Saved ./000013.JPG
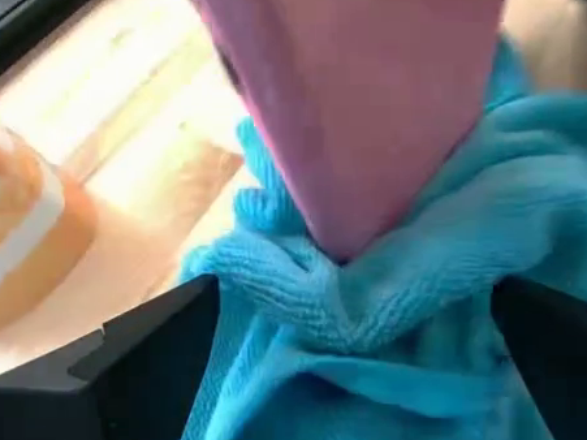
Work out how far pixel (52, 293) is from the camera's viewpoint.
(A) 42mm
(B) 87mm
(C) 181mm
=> C
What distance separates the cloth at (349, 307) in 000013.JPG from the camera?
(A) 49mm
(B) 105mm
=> B
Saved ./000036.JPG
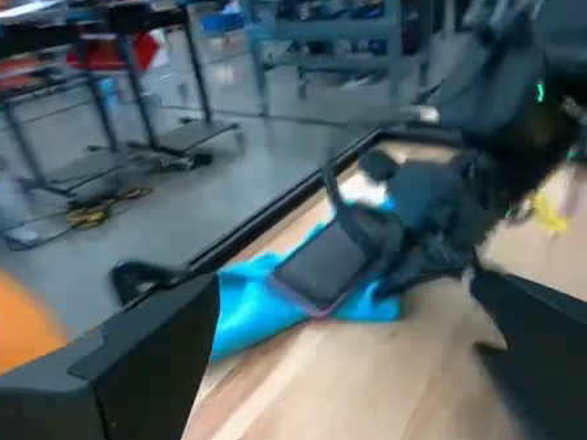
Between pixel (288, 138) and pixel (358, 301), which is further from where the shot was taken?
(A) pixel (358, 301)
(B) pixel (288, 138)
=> B
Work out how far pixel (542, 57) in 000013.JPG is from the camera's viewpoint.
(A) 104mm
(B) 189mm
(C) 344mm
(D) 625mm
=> B
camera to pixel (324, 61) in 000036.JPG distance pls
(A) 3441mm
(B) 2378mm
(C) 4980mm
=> A
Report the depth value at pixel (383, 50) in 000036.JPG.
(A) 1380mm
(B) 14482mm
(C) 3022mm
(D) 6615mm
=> C
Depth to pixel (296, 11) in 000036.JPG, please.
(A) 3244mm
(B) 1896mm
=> A
